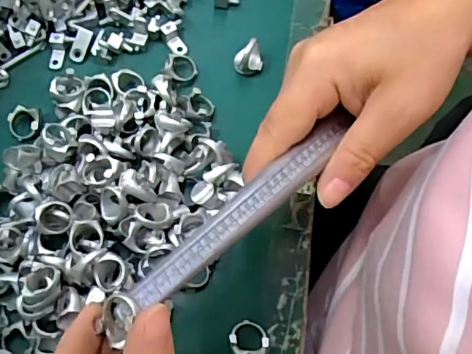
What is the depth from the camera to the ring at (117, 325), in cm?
20.3
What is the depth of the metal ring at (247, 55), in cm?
34.4
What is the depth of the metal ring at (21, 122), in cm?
33.1
